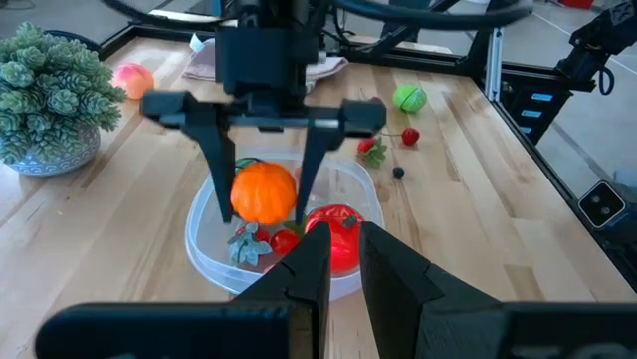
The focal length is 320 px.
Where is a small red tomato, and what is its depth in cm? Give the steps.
Location: (284, 240)
Edge pixels: (272, 250), (293, 232)
Size in pixels = sqrt((293 - 272)^2 + (250 - 232)^2) = 28 px
Actual size: about 2.2 cm
Depth = focal length * actual size / size in pixels = 320 * 2.2 / 28 = 25.1 cm
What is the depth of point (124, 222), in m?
0.325
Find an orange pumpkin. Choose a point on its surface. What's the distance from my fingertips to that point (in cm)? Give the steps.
Where the fingertips would meet: pixel (351, 239), depth: about 11.0 cm
Orange pumpkin: pixel (264, 184), depth: about 23.6 cm
Forward = object depth - fingertip depth = 23.6 - 11.0 = 12.6 cm
Right of the fingertips: about -5.2 cm
Down from the fingertips: about -1.7 cm
Straight-line distance = sqrt(forward^2 + right^2 + down^2) = sqrt(12.6^2 + (-5.2)^2 + (-1.7)^2) = 13.7 cm
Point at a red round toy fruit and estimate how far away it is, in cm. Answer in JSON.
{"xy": [343, 219], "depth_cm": 27.5}
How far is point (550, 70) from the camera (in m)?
0.752
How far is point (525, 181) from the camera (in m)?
0.449
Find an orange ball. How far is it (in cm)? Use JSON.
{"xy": [133, 79], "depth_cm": 48.3}
